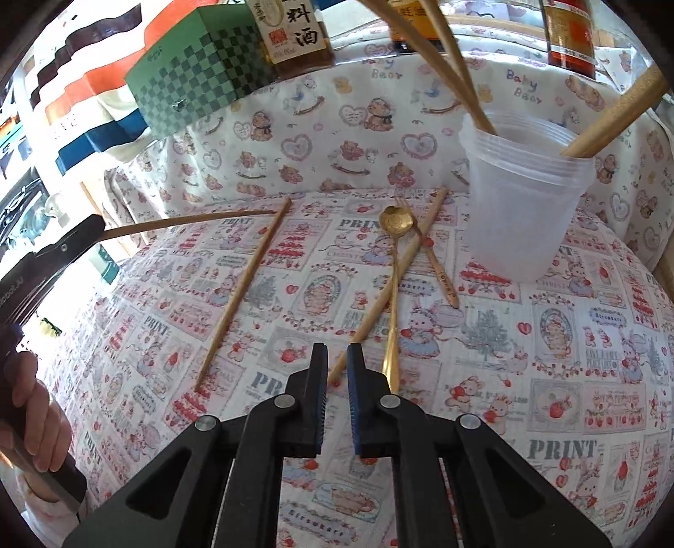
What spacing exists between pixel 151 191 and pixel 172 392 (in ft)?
1.33

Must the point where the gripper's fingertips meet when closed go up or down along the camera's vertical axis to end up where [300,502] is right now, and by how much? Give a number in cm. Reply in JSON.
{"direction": "down", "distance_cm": 8.1}

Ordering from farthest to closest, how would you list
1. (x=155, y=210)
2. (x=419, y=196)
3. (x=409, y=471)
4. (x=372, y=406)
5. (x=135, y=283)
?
(x=155, y=210), (x=135, y=283), (x=419, y=196), (x=372, y=406), (x=409, y=471)

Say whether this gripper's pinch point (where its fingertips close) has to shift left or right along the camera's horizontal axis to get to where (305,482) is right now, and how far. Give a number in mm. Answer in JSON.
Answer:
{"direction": "left", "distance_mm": 18}

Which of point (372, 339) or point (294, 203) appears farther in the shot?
point (294, 203)

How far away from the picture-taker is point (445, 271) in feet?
0.59

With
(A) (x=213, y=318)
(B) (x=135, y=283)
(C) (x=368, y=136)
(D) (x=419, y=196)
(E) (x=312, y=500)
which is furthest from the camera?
(B) (x=135, y=283)

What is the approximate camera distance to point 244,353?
0.18 meters

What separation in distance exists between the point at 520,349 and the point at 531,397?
3.2 centimetres

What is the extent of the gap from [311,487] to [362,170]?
11.33 inches

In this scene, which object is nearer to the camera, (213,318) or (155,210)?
(213,318)

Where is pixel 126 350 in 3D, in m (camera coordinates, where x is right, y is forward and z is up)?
(-0.233, 0.207, -0.073)

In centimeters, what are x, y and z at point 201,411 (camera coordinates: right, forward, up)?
(-9.7, 15.0, -9.0)

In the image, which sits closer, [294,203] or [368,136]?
[368,136]

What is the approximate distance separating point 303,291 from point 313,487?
0.466 ft

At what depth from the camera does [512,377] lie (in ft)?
0.39

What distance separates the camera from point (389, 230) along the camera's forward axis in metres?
0.22

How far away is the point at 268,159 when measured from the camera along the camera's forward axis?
0.28m

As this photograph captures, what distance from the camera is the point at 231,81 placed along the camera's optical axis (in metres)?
0.19

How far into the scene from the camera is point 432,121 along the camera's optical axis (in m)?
0.20

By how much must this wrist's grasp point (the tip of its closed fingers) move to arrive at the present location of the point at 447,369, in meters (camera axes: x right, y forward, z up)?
(0.063, 0.006, -0.013)

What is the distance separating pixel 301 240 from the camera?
9.77 inches

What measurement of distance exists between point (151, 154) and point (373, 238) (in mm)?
402

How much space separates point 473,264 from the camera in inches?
7.10

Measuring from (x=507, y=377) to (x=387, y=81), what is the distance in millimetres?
252

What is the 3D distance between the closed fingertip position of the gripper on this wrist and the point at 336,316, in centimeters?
5.2

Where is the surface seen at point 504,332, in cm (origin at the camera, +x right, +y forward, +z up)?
(10.7, 13.9, -3.1)
